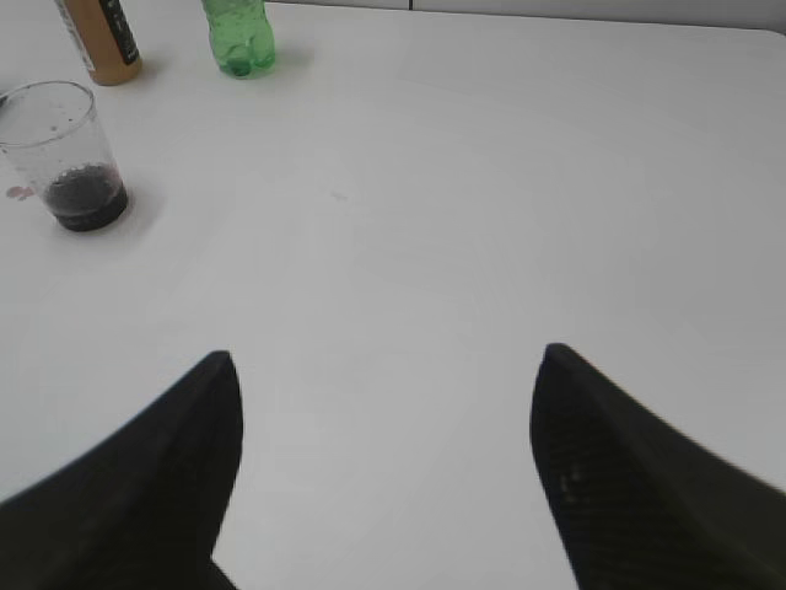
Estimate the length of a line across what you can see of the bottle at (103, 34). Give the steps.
Real size ≈ 4.8 cm
Edge pixels: (78, 46), (127, 24)
Apparent size = √((127 − 78)² + (46 − 24)²) = 54 px
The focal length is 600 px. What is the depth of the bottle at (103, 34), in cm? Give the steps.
Distance = focal length × real size / apparent size = 600 × 4.8 / 54 = 53.3 cm
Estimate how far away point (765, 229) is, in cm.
44.3
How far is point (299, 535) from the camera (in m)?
0.314
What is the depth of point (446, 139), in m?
0.517
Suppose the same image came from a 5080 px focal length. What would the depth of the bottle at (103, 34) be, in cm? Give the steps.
Distance = focal length × real size / apparent size = 5080 × 4.8 / 54 = 451.6 cm
